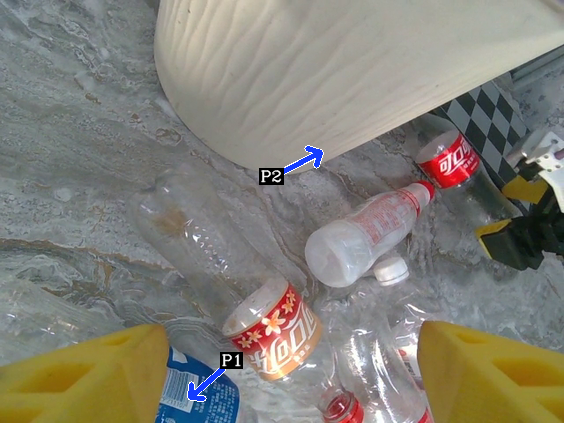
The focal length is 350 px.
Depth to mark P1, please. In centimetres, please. 20cm
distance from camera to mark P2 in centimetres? 28cm
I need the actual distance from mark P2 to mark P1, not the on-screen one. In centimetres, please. 20cm
